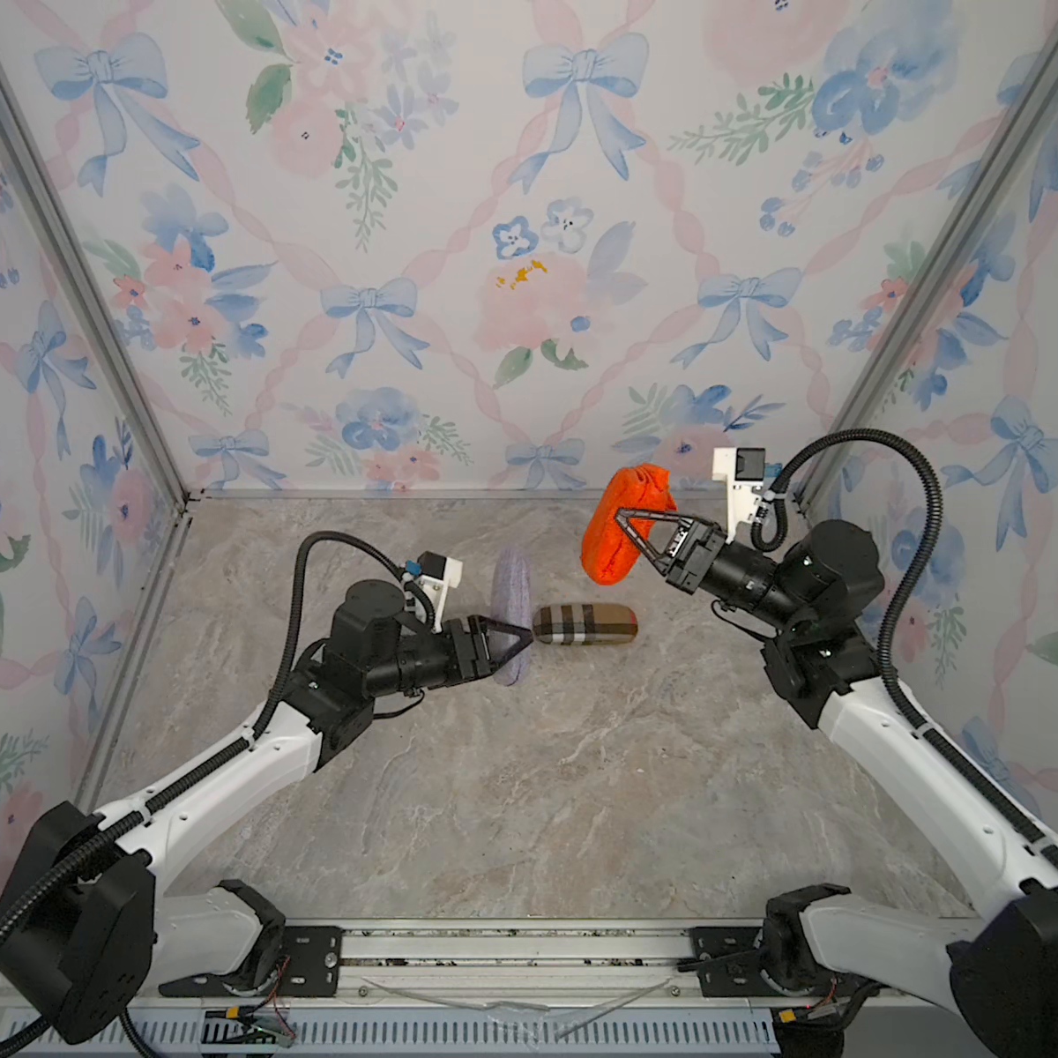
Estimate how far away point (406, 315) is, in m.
1.000
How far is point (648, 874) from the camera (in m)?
0.824
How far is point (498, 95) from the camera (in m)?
0.790
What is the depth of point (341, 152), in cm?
83.5
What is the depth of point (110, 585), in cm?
106.8
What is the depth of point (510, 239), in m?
0.917
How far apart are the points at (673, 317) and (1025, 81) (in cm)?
44.8
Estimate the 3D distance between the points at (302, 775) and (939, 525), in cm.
54.8
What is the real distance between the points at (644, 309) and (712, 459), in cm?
46.5
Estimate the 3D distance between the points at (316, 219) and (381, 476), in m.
0.464
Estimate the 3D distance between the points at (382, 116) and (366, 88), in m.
0.033
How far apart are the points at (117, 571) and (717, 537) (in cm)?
92.7
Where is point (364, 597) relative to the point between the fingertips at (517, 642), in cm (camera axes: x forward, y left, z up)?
-13.2, 15.6, 5.8
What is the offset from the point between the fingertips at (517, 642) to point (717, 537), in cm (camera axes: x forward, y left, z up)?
-15.4, -16.8, 11.4
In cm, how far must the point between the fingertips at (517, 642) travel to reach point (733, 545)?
25.5
